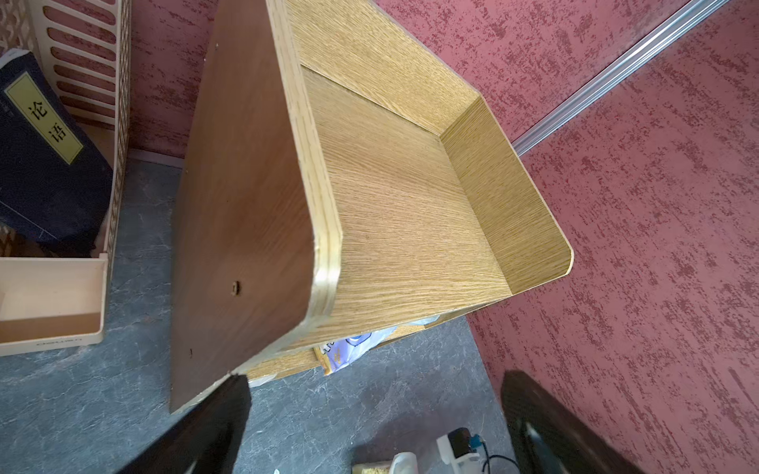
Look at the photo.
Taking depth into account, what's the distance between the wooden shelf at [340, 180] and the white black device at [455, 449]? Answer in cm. Roughly 41.0 cm
